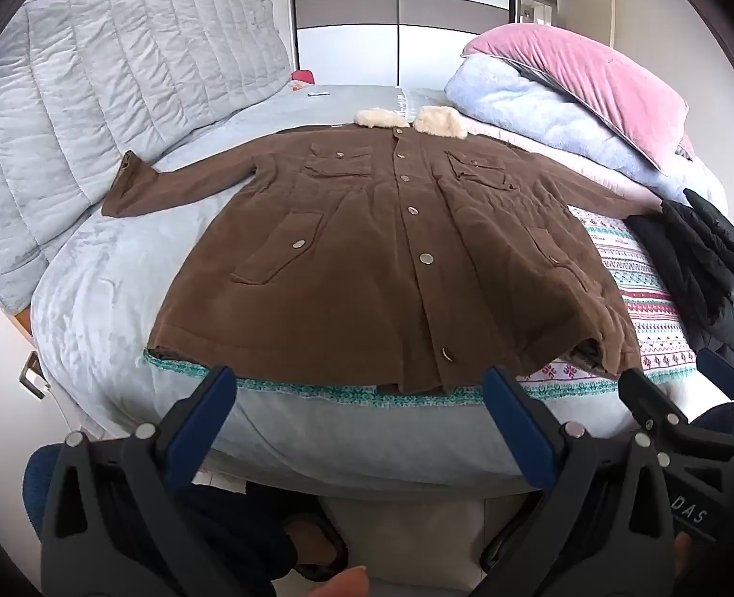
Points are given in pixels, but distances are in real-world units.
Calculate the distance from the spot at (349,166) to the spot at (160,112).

54.4 cm

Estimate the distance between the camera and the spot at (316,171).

46.6 cm

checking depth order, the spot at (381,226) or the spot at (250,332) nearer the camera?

the spot at (250,332)

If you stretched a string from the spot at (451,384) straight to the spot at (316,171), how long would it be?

41.1 cm

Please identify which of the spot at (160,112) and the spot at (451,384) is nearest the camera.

the spot at (451,384)

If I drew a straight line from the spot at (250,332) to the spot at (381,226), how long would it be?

19.4 cm

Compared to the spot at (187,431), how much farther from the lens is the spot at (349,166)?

41.3 cm

